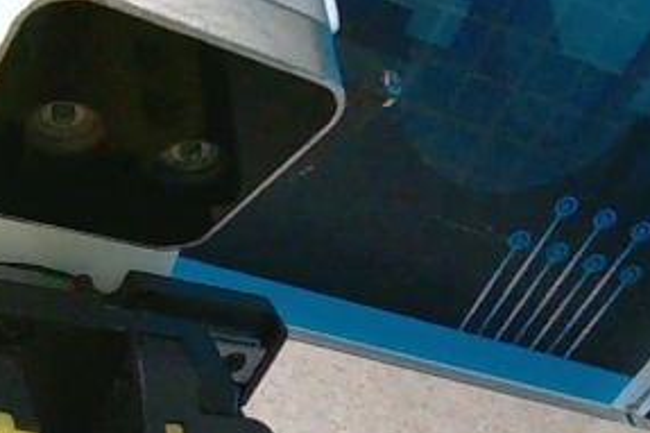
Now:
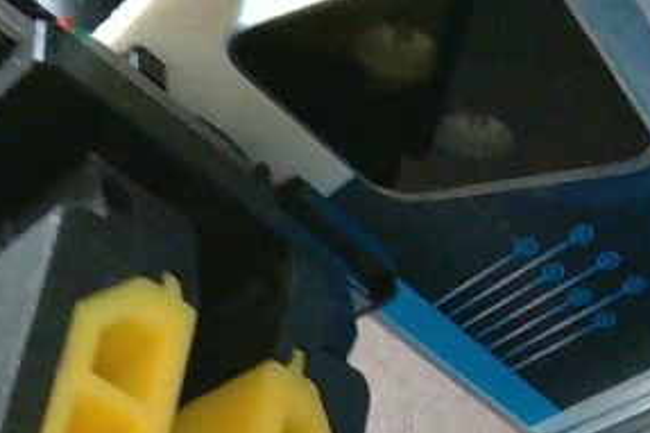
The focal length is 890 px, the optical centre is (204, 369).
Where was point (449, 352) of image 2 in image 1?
[494, 366]
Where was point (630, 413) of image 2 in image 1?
out of view
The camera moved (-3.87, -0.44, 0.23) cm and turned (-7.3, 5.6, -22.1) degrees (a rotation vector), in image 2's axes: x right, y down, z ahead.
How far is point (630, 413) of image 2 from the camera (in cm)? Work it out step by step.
Match in image 1: out of view, so can't triangulate
Estimated depth ≈ 80.7 cm
